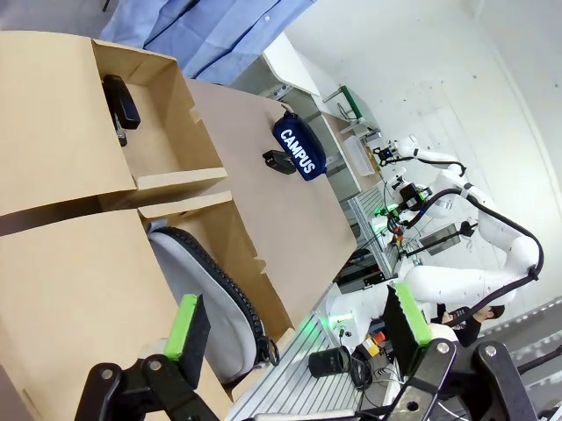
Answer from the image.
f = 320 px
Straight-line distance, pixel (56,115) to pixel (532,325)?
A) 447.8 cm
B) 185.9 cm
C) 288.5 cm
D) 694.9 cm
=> A)
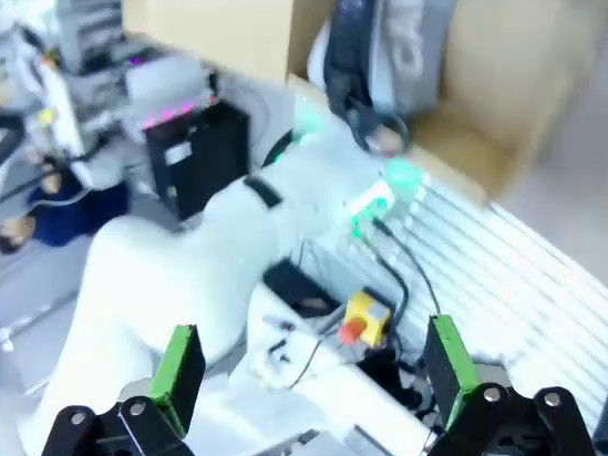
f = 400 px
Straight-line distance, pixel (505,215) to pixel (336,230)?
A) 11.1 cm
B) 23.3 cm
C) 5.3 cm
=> B)
